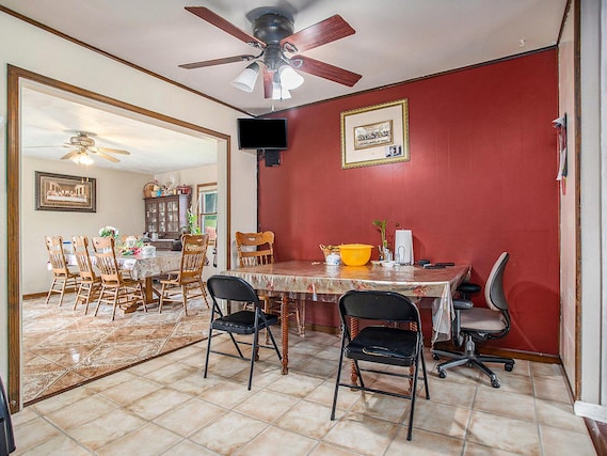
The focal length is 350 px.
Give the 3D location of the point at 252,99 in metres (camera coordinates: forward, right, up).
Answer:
(3.86, -0.56, 1.40)

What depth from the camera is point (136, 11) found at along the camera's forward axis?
2331 millimetres

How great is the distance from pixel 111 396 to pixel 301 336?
5.98ft

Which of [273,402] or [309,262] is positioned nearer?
[273,402]

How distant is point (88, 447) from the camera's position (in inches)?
73.6

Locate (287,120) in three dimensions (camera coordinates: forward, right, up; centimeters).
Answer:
(418, -19, 128)

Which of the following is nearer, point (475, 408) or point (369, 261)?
point (475, 408)

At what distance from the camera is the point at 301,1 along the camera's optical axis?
2.22 meters

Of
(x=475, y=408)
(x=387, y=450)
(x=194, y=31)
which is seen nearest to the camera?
(x=387, y=450)

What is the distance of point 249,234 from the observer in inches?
154

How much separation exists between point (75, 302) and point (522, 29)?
624 cm

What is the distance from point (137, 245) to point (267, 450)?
443cm

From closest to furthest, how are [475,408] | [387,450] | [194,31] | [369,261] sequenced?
1. [387,450]
2. [475,408]
3. [194,31]
4. [369,261]

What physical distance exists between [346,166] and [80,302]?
472 cm

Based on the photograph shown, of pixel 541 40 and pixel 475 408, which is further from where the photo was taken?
pixel 541 40

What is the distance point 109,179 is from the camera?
7397 millimetres

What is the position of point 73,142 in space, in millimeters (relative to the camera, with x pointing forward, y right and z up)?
(5068, -3281, 1217)

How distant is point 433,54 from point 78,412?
368 cm

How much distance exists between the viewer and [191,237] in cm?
475

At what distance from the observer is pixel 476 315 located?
2605 millimetres

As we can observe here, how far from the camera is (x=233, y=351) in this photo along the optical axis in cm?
329

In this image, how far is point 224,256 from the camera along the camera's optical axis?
3.98 metres

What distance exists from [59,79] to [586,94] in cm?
344
